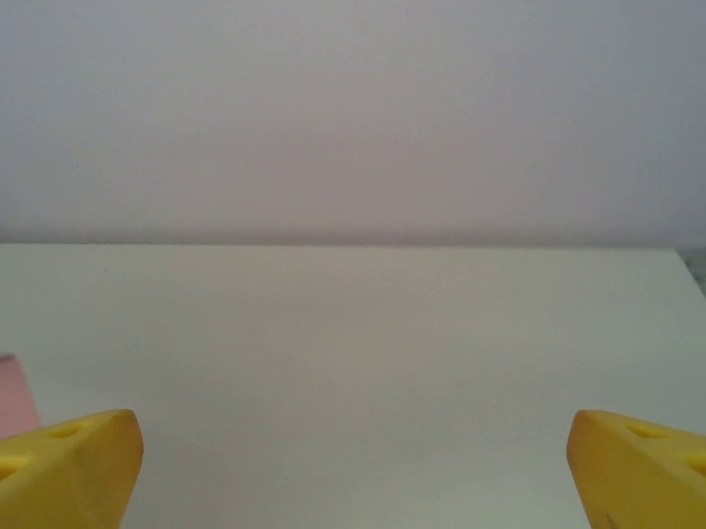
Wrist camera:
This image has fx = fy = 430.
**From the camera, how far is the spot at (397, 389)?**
Around 17 in

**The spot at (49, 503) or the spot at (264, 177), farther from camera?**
The spot at (264, 177)

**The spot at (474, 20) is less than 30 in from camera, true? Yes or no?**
Yes

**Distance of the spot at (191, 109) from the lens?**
Around 22 in

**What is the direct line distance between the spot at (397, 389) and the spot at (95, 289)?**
Around 19 in

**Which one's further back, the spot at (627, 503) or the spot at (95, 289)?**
The spot at (95, 289)

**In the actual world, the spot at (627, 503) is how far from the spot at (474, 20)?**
Around 18 in

